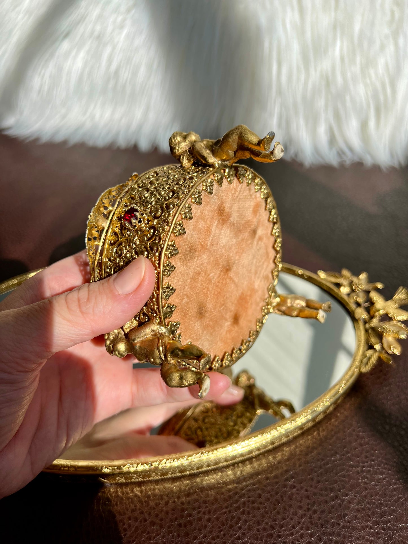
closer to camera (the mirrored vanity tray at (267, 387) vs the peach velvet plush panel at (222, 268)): The peach velvet plush panel
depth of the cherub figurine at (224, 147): 337 millimeters
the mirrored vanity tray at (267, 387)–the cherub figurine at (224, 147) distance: 144 millimeters
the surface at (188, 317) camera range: 341 millimeters
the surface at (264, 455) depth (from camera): 363 millimeters
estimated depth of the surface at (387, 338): 409 millimeters
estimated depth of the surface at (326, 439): 372 millimeters
